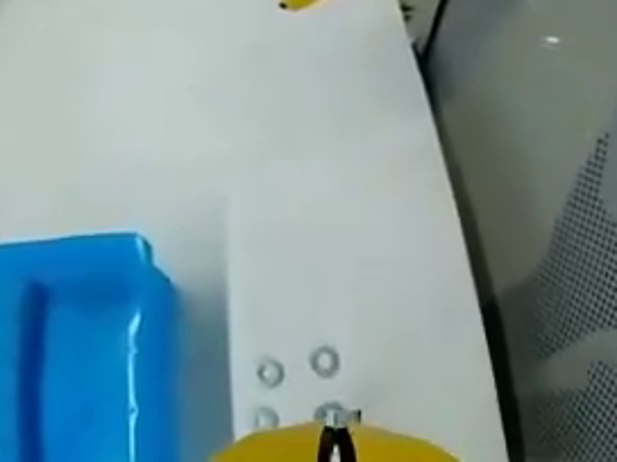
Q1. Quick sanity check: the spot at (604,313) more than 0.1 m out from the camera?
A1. Yes

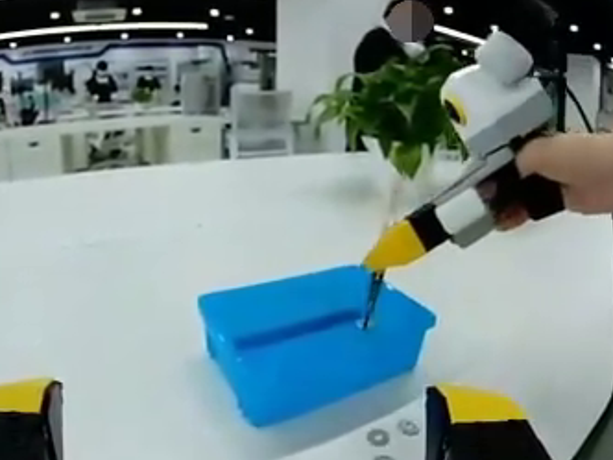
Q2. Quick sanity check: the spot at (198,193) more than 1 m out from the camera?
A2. No

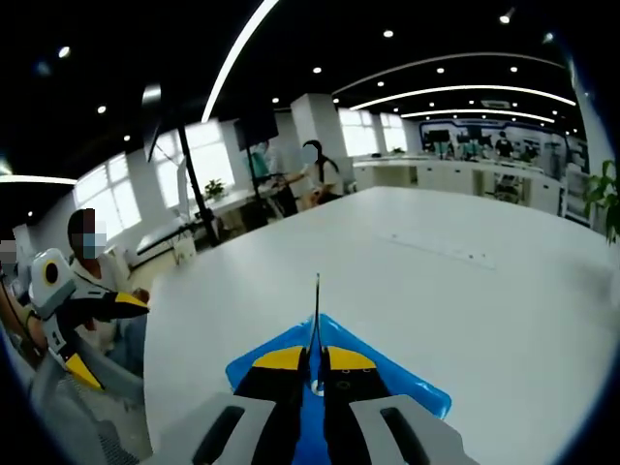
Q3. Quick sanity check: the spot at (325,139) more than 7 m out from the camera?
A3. No

